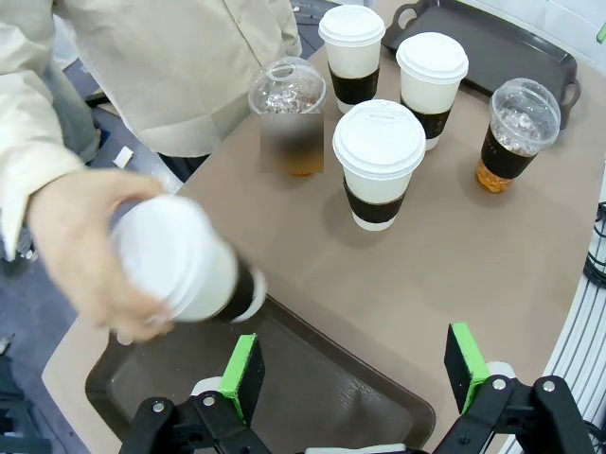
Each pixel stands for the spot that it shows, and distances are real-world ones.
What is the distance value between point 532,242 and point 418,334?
21.4 cm

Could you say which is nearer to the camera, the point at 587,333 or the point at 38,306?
the point at 587,333

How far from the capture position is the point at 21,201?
196 mm

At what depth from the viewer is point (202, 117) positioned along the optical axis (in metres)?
0.558

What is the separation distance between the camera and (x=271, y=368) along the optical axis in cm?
39.7

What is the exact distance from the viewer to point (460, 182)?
46.2cm

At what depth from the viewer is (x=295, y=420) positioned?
0.366 m

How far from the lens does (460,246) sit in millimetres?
425

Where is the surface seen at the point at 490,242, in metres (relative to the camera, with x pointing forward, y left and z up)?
(0.420, -0.256, -0.014)

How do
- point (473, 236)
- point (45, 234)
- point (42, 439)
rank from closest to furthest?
point (45, 234)
point (473, 236)
point (42, 439)

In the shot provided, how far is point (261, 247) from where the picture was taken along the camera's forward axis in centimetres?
46.6

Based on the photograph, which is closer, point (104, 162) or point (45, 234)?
point (45, 234)

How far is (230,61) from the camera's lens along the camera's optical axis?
508 millimetres

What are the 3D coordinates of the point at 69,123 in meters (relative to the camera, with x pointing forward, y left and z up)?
(1.552, 1.312, 0.612)

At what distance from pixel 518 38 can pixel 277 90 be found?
0.621m

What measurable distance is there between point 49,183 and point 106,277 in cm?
9.3

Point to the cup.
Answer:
(189, 266)

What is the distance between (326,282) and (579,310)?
0.487 meters
